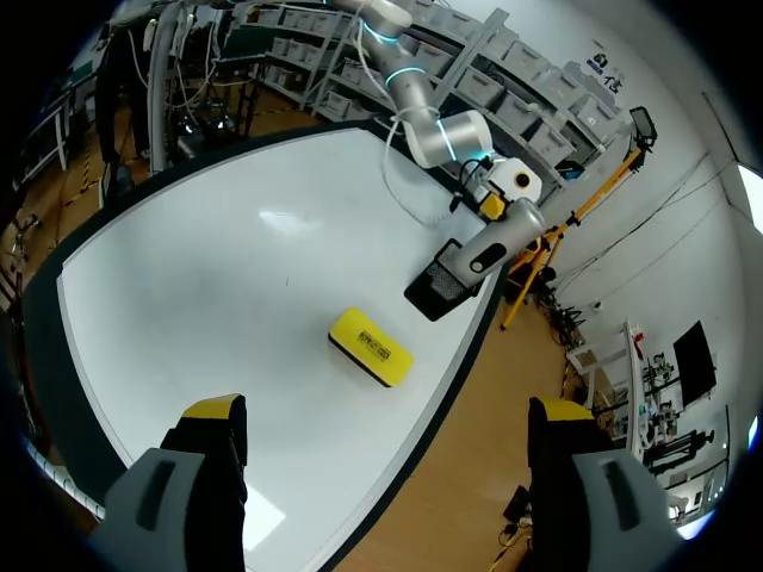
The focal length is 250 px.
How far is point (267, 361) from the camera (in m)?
0.264
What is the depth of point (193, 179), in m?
0.329
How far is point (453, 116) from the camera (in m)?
0.430
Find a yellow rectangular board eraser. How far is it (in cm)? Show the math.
Pixel: (385, 360)
Endpoints: (339, 320), (404, 377)
Apparent size = sqrt((404 - 339)^2 + (377 - 320)^2) = 86 px
Physical size: about 10.9 cm
Depth = focal length * physical size / apparent size = 250 * 10.9 / 86 = 31.7 cm
